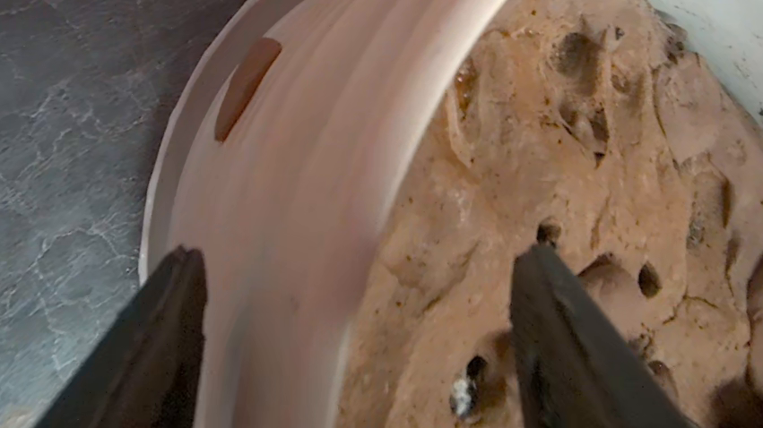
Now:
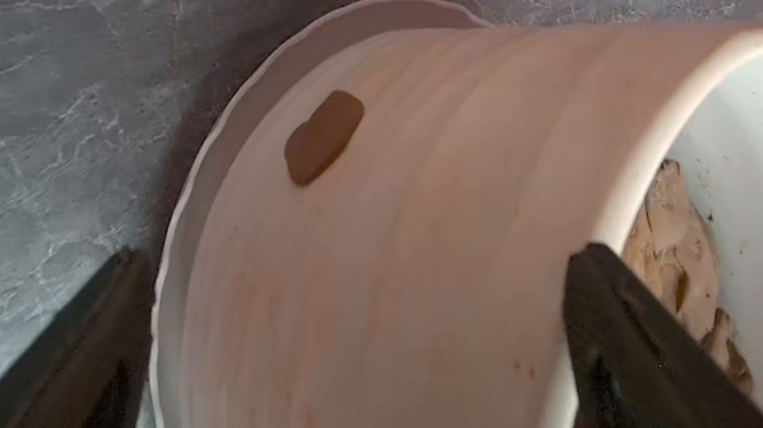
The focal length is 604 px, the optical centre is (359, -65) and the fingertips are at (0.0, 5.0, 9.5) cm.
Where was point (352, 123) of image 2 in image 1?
[265, 65]
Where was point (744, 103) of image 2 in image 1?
out of view
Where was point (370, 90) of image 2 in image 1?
[293, 30]
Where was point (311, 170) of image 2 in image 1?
[228, 123]
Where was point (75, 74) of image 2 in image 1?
[41, 73]
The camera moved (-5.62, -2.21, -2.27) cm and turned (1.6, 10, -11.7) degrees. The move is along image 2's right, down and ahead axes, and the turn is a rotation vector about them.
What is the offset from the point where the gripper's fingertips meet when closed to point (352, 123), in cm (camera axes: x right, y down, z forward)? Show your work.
Match in image 1: (265, 65)
Lens distortion: small
With the camera's turn undone = (265, 65) rotated by (-1.6, -10, 11.7) degrees = (124, 55)
Shift in x = 124 − 352 = -228 px
Pixels from centre = 124 − 359 = -235 px
Depth = (focal length × move right − pixels from centre × move ahead) / shift = (604 × (-5.62) − (-235) × (-2.27)) / (-228) = (-3394.48 − 533.45) / (-228) = -3927.93 / (-228) = 17.2 cm
Right of the camera ≈ -0.2 cm
Down from the camera ≈ 5.0 cm
From the fingertips = (right, down, depth) − fingertips = (-0.2, 5.0, 17.2) − (0.0, 5.0, 9.5) = (-0.2, 0.0, 7.7) cm
Would closing now pinch that exact spot? no
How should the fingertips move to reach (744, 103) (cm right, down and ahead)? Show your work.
Match in image 1: out of view, so can't triangulate
Depth by eye ≈ 19.9 cm
Right of the camera ≈ 12.7 cm
Down from the camera ≈ 5.2 cm
From the fingertips = (right, down, depth) − fingertips = (12.7, 5.2, 19.9) − (0.0, 5.0, 9.5) = (12.7, 0.2, 10.4) cm
Would closing now pinch that exact spot? no
